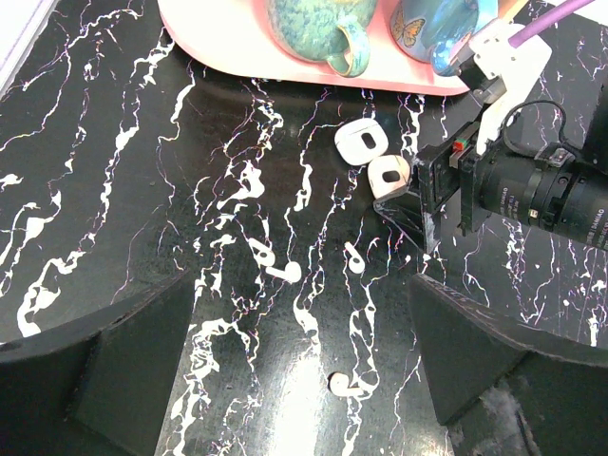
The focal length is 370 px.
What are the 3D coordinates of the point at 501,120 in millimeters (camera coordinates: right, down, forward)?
(137, -78, 257)

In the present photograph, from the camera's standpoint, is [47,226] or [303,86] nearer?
[47,226]

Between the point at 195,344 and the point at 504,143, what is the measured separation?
292 mm

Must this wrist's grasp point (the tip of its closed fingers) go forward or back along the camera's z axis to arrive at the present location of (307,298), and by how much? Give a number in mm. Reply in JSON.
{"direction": "forward", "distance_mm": 192}

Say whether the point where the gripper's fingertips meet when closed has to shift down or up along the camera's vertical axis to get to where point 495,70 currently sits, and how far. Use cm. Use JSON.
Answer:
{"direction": "up", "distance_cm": 12.0}

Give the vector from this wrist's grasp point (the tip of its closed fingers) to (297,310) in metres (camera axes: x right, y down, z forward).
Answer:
(-0.005, 0.052, 0.188)

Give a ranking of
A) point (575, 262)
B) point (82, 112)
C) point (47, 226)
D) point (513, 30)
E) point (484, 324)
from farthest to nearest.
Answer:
1. point (575, 262)
2. point (82, 112)
3. point (47, 226)
4. point (513, 30)
5. point (484, 324)

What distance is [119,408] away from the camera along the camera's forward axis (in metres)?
0.090

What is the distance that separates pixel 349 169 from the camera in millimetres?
389

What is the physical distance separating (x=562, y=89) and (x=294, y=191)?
1.346ft

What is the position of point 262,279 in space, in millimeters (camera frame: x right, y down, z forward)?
(-39, 44, 338)

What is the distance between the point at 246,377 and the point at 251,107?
26.3 cm

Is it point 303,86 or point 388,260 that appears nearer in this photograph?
point 388,260

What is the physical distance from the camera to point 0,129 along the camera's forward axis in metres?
0.326

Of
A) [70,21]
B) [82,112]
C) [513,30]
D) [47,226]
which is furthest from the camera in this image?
[70,21]

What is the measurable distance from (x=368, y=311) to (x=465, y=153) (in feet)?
0.547

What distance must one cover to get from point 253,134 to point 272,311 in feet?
0.583

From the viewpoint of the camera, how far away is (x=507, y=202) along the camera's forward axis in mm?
272

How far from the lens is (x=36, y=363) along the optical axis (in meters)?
0.062

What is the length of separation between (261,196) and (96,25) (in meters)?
0.247

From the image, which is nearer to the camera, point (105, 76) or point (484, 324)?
point (484, 324)

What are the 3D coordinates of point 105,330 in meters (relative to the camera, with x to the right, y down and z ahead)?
(-0.046, 0.023, 0.084)

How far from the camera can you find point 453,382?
0.105 m

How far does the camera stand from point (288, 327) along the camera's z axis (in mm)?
331

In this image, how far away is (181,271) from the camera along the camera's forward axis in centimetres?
32.4

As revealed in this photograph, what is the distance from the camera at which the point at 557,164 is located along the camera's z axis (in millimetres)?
249

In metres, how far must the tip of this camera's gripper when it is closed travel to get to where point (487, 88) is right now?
0.187
